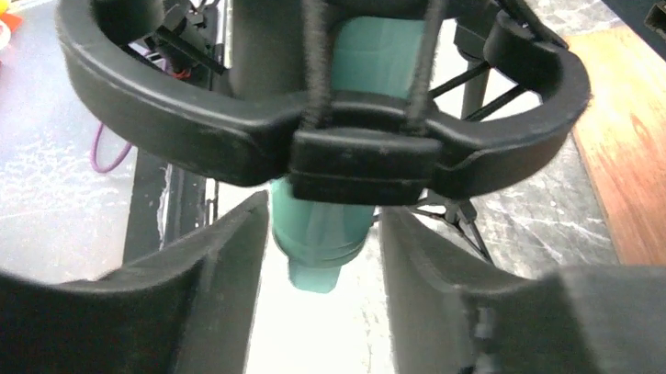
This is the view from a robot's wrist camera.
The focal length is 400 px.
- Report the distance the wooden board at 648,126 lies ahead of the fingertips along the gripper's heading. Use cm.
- 18.3cm
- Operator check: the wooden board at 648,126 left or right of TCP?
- right
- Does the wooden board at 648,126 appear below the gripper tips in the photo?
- no
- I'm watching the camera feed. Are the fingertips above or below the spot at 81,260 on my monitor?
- above
